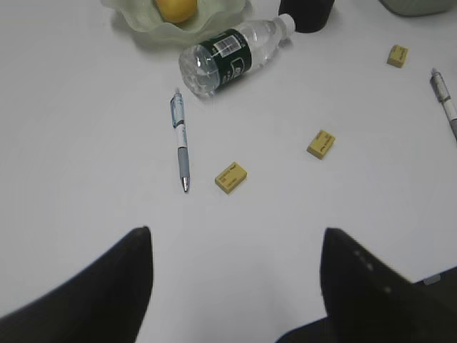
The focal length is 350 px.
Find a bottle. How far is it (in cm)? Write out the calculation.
Pixel: (211, 63)
Edge pixels: (228, 29), (247, 70)
Span in the image = √((247 - 228)² + (70 - 29)²) = 45 px
Physical span ≈ 5.6 cm
Distance = focal length · physical span / span in the image = 350 · 5.6 / 45 = 43.6 cm
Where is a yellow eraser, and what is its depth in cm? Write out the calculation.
Pixel: (229, 179)
Edge pixels: (220, 187), (241, 168)
Span in the image = √((241 - 220)² + (187 - 168)²) = 28 px
Physical span ≈ 3.2 cm
Distance = focal length · physical span / span in the image = 350 · 3.2 / 28 = 40.0 cm
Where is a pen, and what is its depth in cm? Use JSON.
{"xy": [176, 103], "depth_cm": 44.1}
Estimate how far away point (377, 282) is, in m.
0.083
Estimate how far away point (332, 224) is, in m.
0.383
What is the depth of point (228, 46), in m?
0.434
